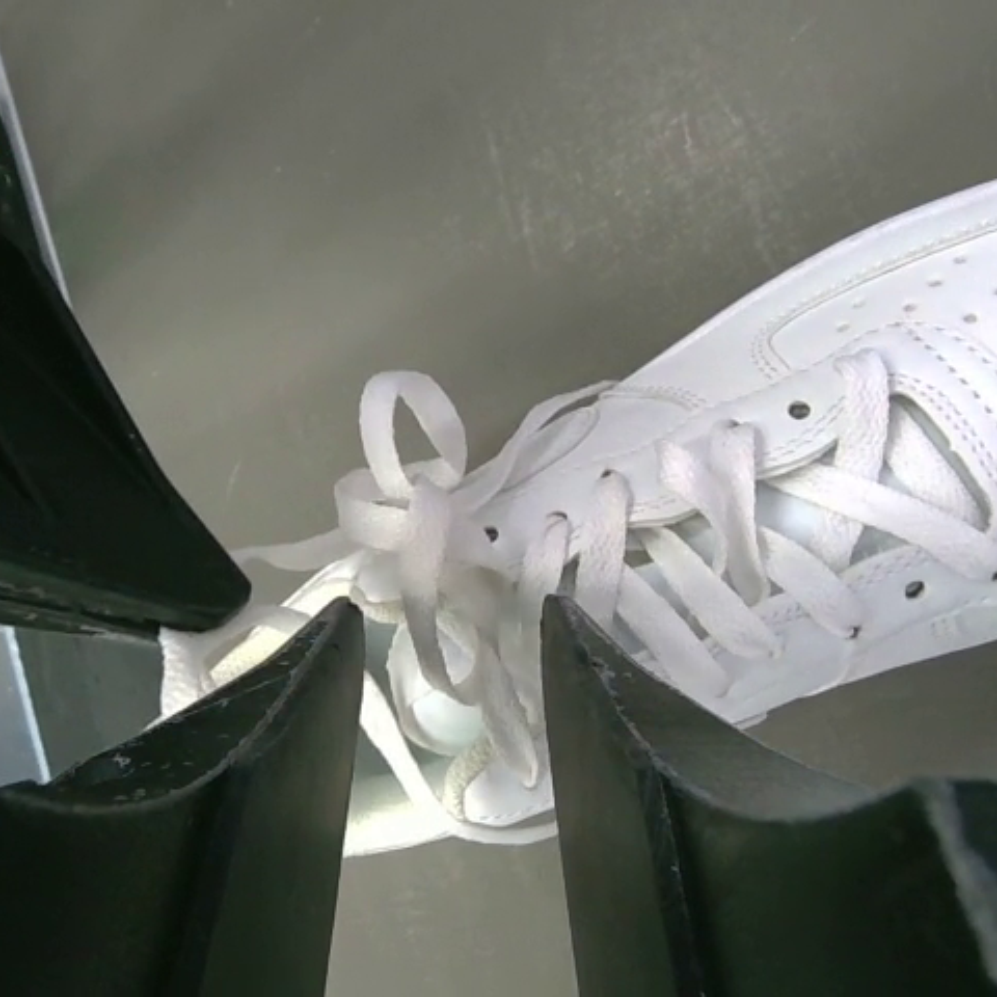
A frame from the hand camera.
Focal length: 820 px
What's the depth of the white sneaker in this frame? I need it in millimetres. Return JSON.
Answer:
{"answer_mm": 148}
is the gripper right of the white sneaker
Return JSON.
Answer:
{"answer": false}
